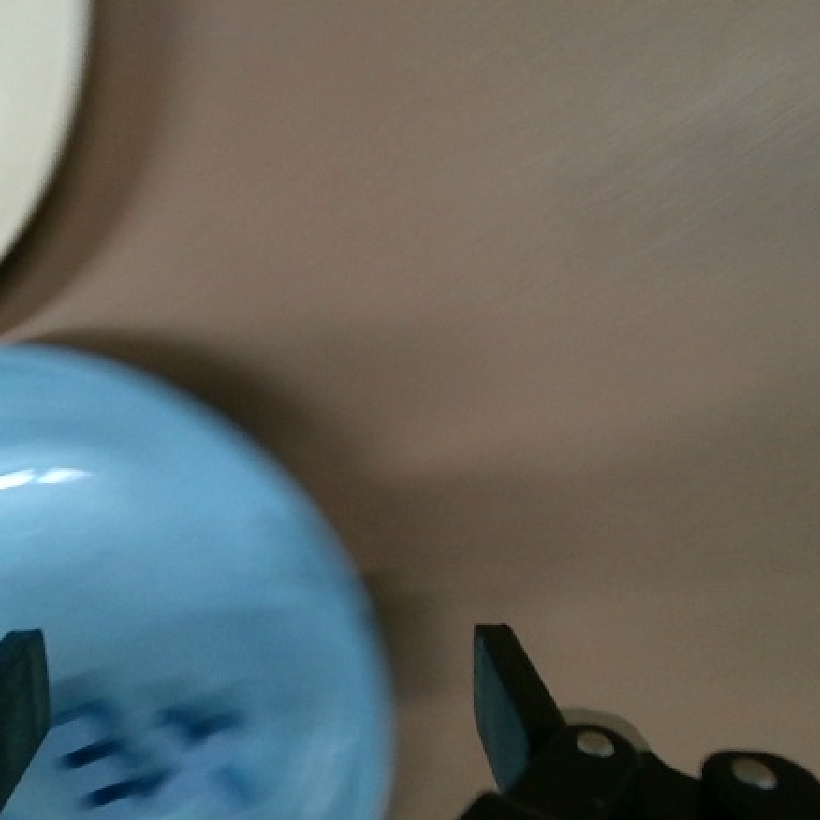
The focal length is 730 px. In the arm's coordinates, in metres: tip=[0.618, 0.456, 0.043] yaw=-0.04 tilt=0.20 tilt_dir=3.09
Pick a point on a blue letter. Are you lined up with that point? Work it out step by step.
Blue letter: pixel (148, 753)
Going straight down, the gripper lands at: (300, 569)
Gap right in the picture ~ -0.050 m
Gap up in the picture ~ -0.063 m
Picture right, in the arm's axes = (cos(yaw), sin(yaw)) = (cos(-0.04), sin(-0.04)) = (0.999, -0.040)
Picture up, in the arm's axes = (-sin(yaw), cos(yaw)) = (0.040, 0.999)
Move = gap right * picture right + gap up * picture up = -0.050 * (0.999, -0.040) + (-0.063) * (0.040, 0.999) = (-0.052, -0.061) m
Goal = tip + move = (0.618, 0.456) + (-0.052, -0.061) = (0.566, 0.395) m
Length of the move = sqrt((-0.052)**2 + (-0.061)**2) = 0.080 m
Lined up (within 0.02 m)? 0.080 >= 0.02, so no
